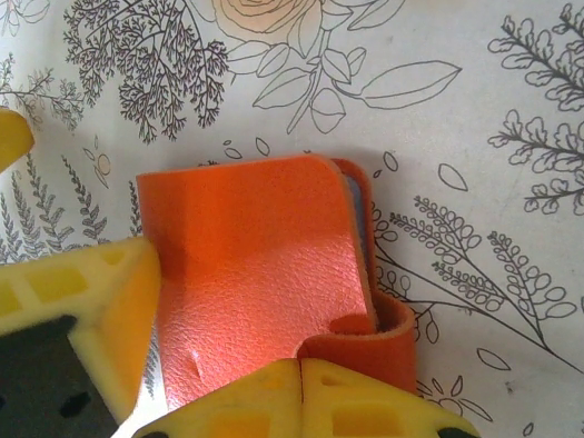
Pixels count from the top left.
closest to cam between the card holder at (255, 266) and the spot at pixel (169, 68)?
The card holder at (255, 266).

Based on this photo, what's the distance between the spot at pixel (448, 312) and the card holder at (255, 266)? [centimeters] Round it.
About 4 centimeters.

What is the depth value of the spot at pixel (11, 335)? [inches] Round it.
About 3 inches.

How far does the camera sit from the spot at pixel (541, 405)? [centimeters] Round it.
About 8 centimeters.

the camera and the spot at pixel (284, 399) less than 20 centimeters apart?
Yes.

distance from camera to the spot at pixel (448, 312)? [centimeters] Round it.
About 9 centimeters.

